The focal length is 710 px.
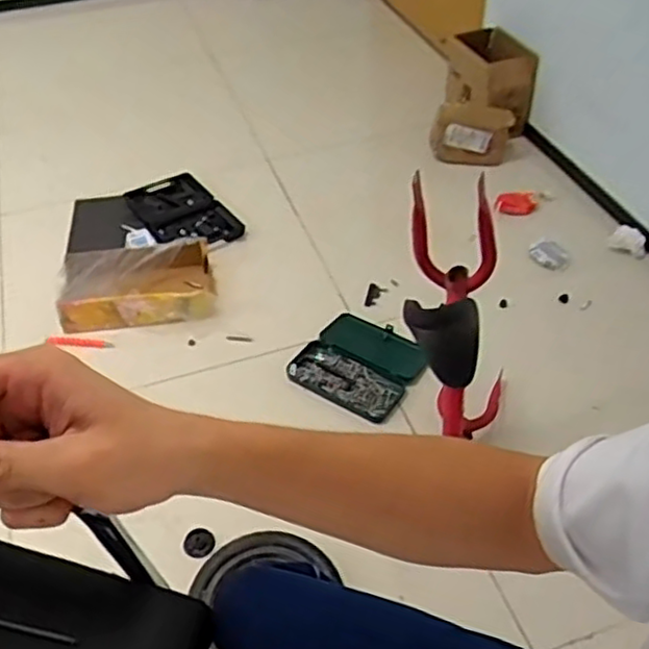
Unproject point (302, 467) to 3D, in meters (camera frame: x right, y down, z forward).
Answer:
(-0.011, 0.074, 0.367)

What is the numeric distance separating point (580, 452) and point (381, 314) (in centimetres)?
126.1

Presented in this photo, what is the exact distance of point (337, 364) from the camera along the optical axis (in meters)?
1.539

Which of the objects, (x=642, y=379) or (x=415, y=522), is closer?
(x=415, y=522)

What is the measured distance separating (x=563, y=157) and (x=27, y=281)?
1.776m

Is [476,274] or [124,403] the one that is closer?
[124,403]

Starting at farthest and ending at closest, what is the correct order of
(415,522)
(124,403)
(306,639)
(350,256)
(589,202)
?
(350,256) > (589,202) > (306,639) > (415,522) > (124,403)

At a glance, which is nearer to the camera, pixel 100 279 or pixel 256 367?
pixel 256 367

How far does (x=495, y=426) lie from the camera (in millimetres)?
1399

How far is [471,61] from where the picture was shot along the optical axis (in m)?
2.040

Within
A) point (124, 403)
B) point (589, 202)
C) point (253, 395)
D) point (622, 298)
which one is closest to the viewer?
point (124, 403)

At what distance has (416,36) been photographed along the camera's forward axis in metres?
2.356

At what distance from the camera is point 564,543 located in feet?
1.263

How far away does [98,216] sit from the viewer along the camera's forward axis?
1957mm

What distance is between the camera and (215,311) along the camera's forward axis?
5.405 ft

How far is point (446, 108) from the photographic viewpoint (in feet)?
6.439

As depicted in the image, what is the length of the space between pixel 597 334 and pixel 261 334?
2.455ft

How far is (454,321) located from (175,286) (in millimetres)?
939

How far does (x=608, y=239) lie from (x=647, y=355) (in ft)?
1.315

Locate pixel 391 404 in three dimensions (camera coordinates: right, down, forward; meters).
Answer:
(0.138, 0.167, 1.475)

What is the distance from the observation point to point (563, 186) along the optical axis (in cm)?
190.8

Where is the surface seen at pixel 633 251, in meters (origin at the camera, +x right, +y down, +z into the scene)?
(0.761, -0.179, 1.758)

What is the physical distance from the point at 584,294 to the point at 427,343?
0.748 m
